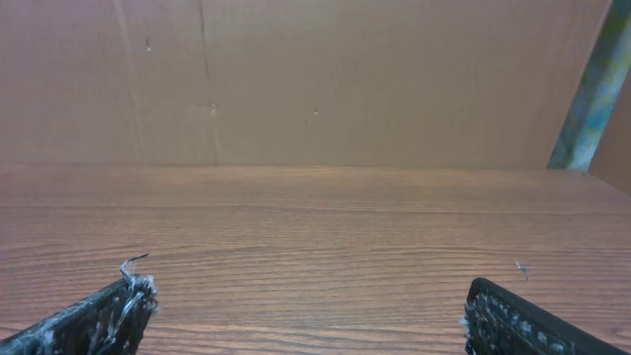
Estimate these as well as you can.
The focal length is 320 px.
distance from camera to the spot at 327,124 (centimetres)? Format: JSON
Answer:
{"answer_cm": 59.9}
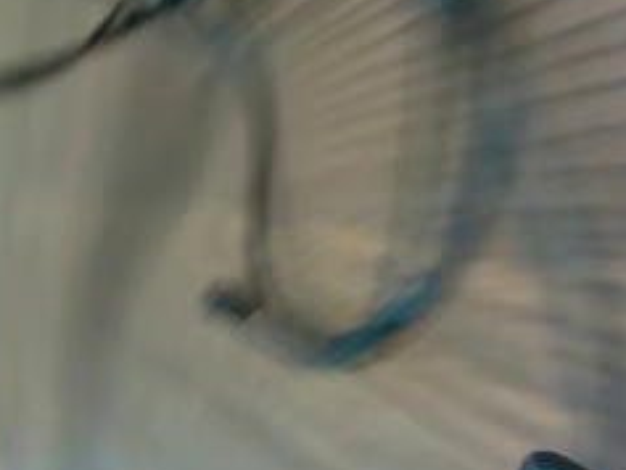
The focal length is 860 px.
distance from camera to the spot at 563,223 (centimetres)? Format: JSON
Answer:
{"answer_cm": 19.7}
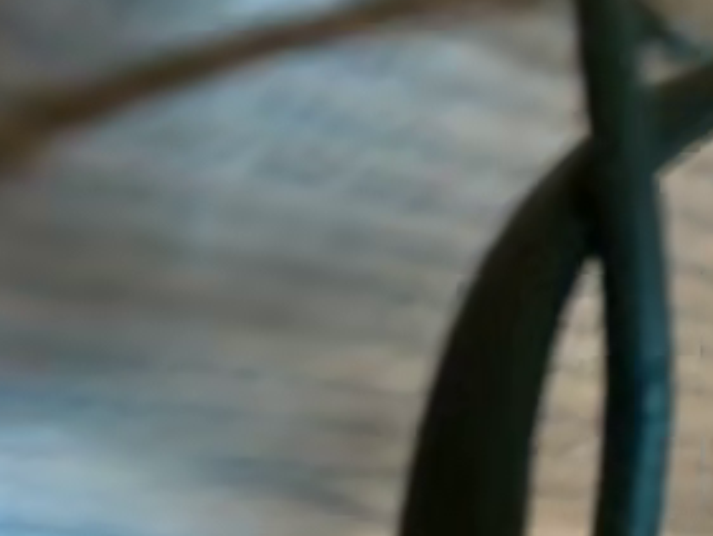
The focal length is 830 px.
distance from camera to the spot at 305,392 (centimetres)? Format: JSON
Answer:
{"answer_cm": 12.3}
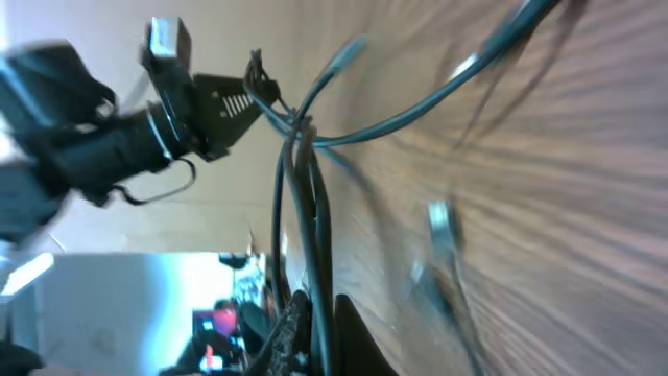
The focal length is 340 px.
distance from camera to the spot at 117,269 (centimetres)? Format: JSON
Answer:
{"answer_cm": 333.6}
